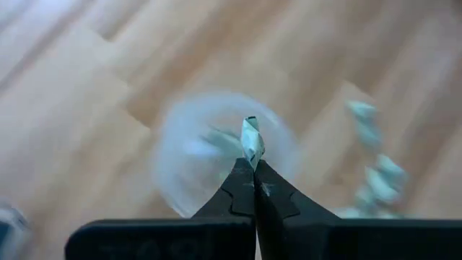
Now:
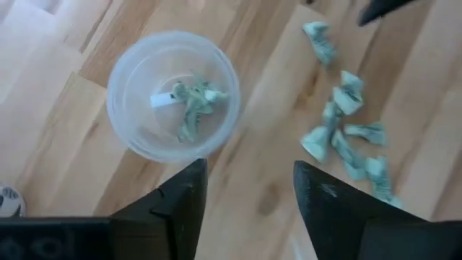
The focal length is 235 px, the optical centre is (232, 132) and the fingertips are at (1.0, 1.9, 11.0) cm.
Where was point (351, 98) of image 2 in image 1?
[388, 185]
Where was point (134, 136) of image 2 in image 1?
[169, 181]
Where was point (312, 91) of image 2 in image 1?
[349, 171]
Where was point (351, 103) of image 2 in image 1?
[388, 190]
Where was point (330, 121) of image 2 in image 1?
[366, 207]
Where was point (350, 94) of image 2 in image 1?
[387, 181]
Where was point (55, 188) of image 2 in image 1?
[68, 220]
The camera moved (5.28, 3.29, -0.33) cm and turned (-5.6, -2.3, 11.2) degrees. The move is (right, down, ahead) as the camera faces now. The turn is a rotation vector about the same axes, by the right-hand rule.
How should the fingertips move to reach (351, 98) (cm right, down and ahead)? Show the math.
Same point in image 1: (388, 185)
Lens distortion: small
Corrected for the turn = (388, 185) rotated by (5.6, 2.3, -11.2) degrees = (405, 130)
Parallax in x = 405 - 351 = 54 px
Pixels from centre = 405 - 232 = 173 px
Depth = (focal length * move right - pixels from centre * move ahead) / parallax = (235 * 5.28 - 173 * (-0.33)) / 54 = (1240.8 - (-57.09)) / 54 = 1297.89 / 54 = 24.0 cm
Right of the camera = (x - centre x) * depth / focal length = (351 - 232) * 24.0 / 235 = 12.2 cm
Down from the camera = (y - centre y) * depth / focal length = (98 - 132) * 24.0 / 235 = -3.5 cm
From the fingertips = (right, down, depth) - fingertips = (12.2, -3.5, 24.0) - (1.0, 1.9, 11.0) = (11.2, -5.4, 13.0) cm
Between the fingers? no
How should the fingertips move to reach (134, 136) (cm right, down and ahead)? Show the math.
Same point in image 1: (169, 181)
Lens distortion: small
Corrected for the turn = (169, 181) rotated by (5.6, 2.3, -11.2) degrees = (188, 167)
Parallax in x = 188 - 134 = 54 px
Pixels from centre = 188 - 232 = -44 px
Depth = (focal length * move right - pixels from centre * move ahead) / parallax = (235 * 5.28 - (-44) * (-0.33)) / 54 = (1240.8 - 14.52) / 54 = 1226.28 / 54 = 22.7 cm
Right of the camera = (x - centre x) * depth / focal length = (134 - 232) * 22.7 / 235 = -9.5 cm
Down from the camera = (y - centre y) * depth / focal length = (136 - 132) * 22.7 / 235 = 0.4 cm
From the fingertips = (right, down, depth) - fingertips = (-9.5, 0.4, 22.7) - (1.0, 1.9, 11.0) = (-10.5, -1.5, 11.7) cm
Between the fingers? no
